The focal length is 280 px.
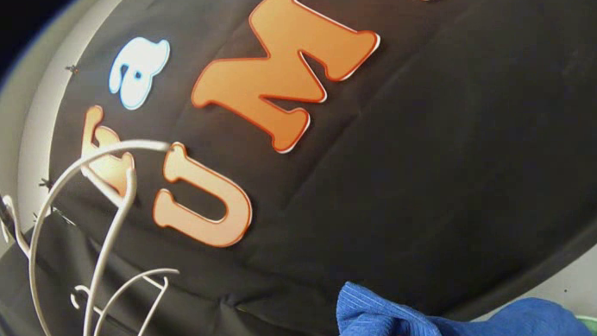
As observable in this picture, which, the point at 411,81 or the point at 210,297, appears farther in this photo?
the point at 210,297

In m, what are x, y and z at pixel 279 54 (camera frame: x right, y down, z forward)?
(-0.060, -0.294, 0.589)

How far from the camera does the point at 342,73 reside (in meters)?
0.583

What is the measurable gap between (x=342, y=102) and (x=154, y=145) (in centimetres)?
52.6

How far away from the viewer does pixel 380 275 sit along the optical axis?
0.763 m

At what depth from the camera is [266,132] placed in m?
0.654

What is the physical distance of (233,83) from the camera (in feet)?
2.055

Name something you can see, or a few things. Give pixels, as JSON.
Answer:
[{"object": "white hangers", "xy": [95, 286]}]

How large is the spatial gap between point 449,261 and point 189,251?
832 mm

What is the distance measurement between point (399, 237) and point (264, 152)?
45.0cm

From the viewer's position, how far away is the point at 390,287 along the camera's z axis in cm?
77.0

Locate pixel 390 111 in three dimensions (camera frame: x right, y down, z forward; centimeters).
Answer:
(20.5, -15.5, 61.2)

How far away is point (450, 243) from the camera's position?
2.253ft

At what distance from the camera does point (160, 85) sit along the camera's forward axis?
2.198 ft

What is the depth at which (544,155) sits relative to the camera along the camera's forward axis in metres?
0.543

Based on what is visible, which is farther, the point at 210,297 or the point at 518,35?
the point at 210,297

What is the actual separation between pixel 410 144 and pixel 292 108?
0.964 ft

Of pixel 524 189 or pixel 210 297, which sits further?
pixel 210 297
